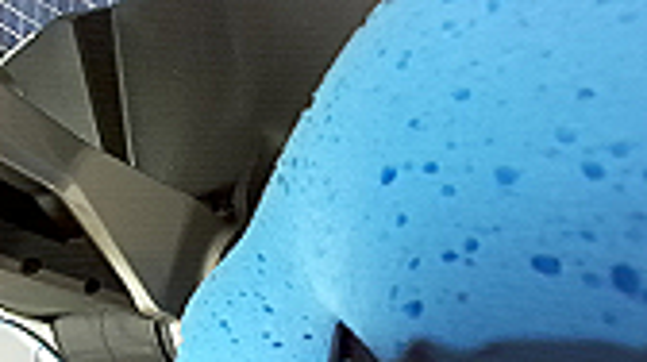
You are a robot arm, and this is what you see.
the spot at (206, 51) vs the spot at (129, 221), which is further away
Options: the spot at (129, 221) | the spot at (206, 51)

the spot at (206, 51)

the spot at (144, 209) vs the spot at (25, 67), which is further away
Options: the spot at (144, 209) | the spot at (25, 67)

the spot at (25, 67)

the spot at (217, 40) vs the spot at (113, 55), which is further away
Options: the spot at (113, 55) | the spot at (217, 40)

the spot at (113, 55)

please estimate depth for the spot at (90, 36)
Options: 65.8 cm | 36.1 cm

36.1 cm

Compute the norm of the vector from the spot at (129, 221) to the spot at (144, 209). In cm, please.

1.1 cm

